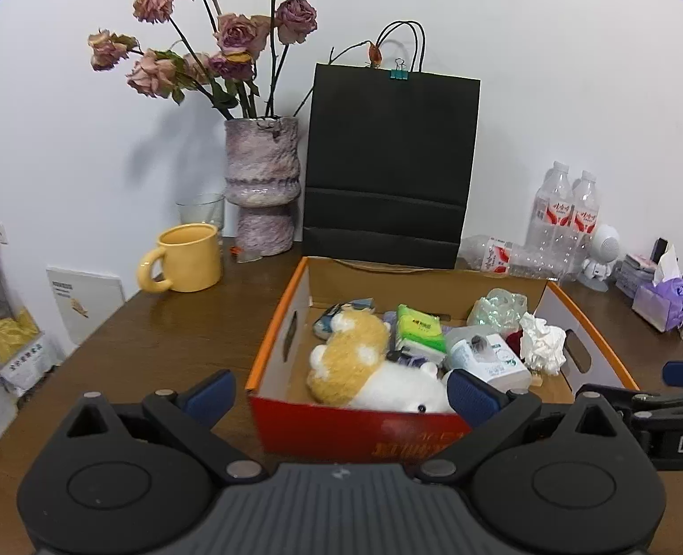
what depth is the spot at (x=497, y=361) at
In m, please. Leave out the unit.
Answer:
0.282
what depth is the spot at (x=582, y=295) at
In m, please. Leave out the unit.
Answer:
0.519
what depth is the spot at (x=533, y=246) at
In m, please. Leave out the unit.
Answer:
0.585
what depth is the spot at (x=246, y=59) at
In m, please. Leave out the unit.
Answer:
0.357
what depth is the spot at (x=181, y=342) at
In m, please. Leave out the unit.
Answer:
0.354
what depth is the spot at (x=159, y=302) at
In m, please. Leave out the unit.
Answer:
0.428
